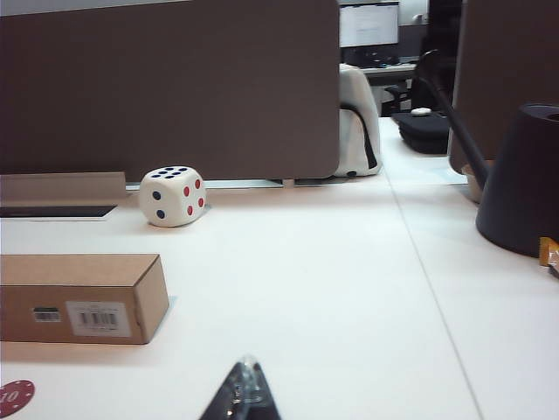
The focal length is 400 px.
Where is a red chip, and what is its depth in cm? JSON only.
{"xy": [15, 398], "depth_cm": 33.5}
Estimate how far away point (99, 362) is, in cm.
37.2
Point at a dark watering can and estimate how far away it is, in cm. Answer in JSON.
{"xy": [517, 171], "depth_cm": 49.6}
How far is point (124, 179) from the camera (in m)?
0.775
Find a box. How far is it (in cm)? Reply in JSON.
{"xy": [81, 298], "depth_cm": 38.0}
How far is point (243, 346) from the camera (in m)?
0.380
